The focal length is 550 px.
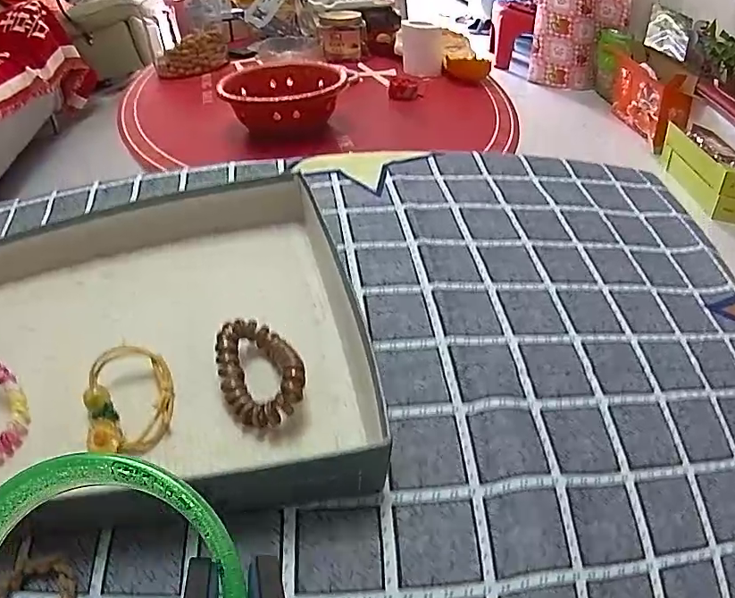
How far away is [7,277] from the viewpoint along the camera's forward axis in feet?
1.054

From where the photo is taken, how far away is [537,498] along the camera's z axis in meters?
0.216

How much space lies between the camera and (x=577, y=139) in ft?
6.094

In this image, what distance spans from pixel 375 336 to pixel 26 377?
0.627 feet

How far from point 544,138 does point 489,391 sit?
1.790 meters

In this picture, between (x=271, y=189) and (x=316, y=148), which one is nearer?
(x=271, y=189)

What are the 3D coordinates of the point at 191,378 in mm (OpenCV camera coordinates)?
(-86, 38, 257)

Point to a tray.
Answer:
[100,493]

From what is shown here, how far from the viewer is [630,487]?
22.3 centimetres

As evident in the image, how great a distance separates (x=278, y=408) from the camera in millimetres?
234

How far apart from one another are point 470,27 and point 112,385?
344.3cm

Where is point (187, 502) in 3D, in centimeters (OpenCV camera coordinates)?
(-4.1, 4.7, 11.6)

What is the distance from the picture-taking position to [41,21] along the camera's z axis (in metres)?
1.662

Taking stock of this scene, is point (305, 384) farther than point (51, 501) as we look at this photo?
Yes

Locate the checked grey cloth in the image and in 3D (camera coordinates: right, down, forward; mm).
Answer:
(555, 382), at (97, 37, 267)

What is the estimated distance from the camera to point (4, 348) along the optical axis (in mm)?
274

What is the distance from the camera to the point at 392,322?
0.294m

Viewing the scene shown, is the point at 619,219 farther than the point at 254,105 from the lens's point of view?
No

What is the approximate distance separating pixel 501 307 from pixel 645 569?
0.520 ft
